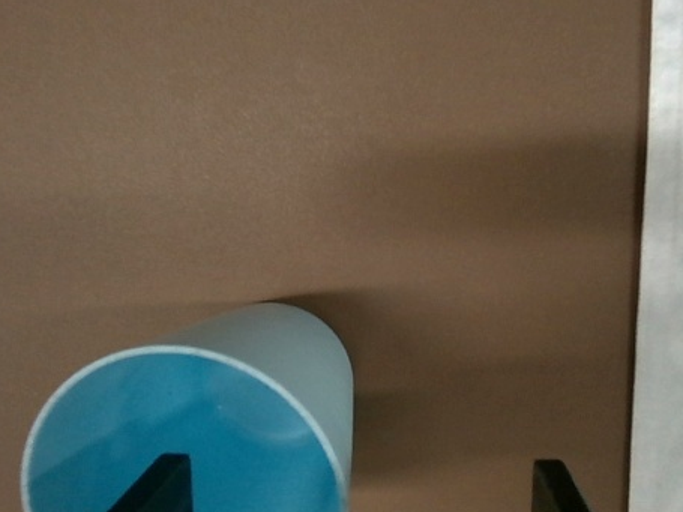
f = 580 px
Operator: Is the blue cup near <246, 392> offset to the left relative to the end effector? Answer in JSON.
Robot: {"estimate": true}
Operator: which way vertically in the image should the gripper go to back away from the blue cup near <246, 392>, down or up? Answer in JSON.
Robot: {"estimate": "down"}
